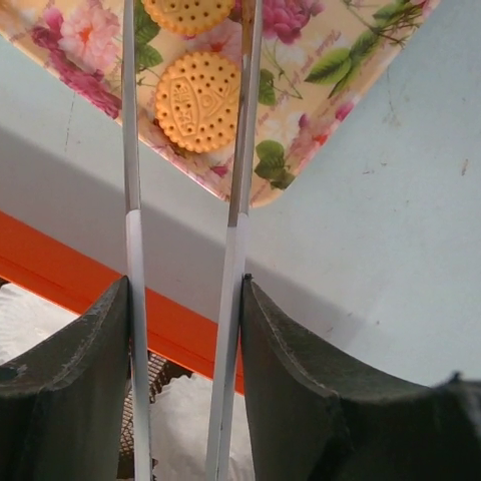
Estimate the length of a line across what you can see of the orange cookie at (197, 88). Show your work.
Real size ≈ 4.7 cm
Edges: (191, 151), (201, 52)
Apparent size = sqrt((201 - 191)^2 + (151 - 52)^2) = 100 px
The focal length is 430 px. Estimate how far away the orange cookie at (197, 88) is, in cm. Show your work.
Depth = focal length * real size / apparent size = 430 * 4.7 / 100 = 20.2 cm
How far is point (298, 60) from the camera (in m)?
0.22
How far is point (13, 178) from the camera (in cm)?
23.7
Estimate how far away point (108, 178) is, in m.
0.24
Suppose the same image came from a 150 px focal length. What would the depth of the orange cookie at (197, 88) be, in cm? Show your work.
Depth = focal length * real size / apparent size = 150 * 4.7 / 100 = 7.0 cm
